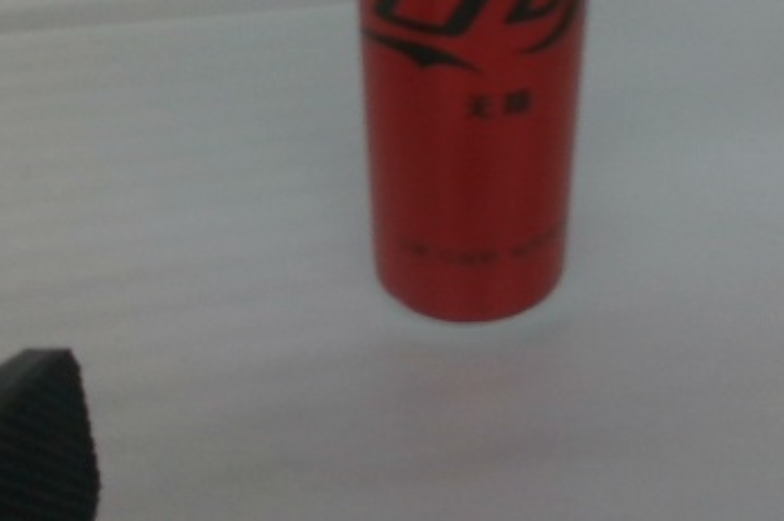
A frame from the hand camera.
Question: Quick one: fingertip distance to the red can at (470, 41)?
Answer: Roughly 4.7 inches.

